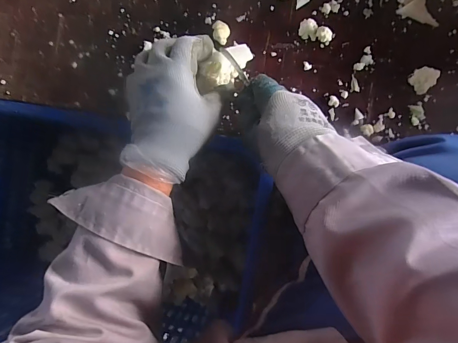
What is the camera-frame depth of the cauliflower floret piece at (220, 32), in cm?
38.0
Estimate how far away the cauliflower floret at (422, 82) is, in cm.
36.0
